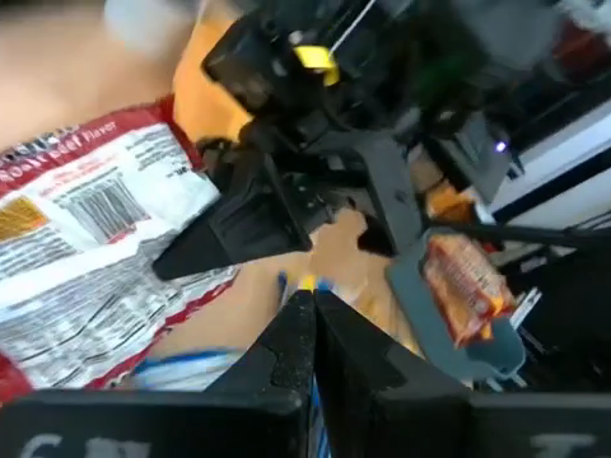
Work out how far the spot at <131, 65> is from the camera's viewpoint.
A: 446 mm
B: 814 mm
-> A
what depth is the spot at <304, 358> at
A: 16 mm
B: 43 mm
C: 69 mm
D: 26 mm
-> C
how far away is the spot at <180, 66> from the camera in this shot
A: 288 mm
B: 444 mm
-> B
